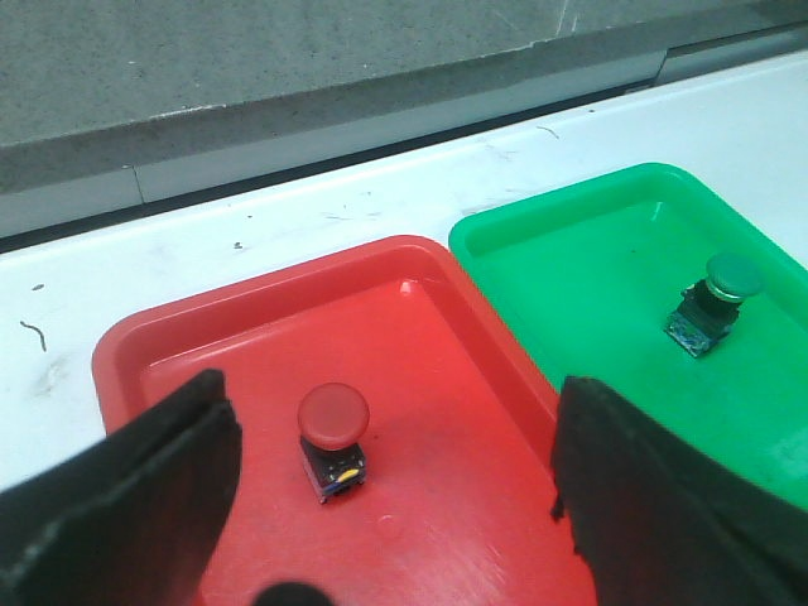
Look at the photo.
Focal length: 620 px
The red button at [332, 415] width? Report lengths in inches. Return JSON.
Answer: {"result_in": 1.4}
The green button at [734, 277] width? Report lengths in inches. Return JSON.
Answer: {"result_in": 1.4}
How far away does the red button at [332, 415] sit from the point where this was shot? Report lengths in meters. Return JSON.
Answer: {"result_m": 0.327}
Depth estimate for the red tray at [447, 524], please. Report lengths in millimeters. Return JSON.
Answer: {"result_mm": 368}
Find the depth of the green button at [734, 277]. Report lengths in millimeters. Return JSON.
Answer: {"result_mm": 422}
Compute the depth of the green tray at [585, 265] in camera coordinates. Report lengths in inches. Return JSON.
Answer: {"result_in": 20.7}
